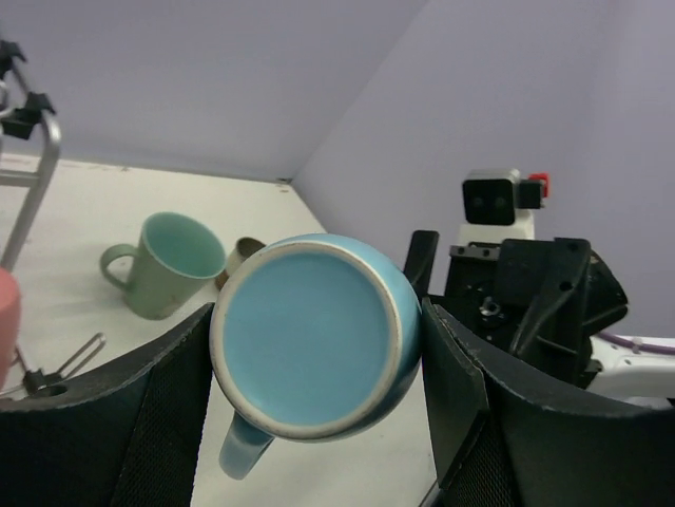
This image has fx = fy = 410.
> In a depth map coloured red for near and blue for far, would the mug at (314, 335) be bluer than the pink cup?
no
> A person stands opposite the camera, facing it. Is 'reach left from the pink cup' the right advice for getting the mug?
yes
> By the rule that equal-sized things look smaller with distance, which of two equal-sized objects at these positions would seem largest, the pink cup or the mug?
the mug
> If the arms must not cross, with one working from the image's left and the other from its right, which object goes to the left arm, the mug or the pink cup?
the pink cup
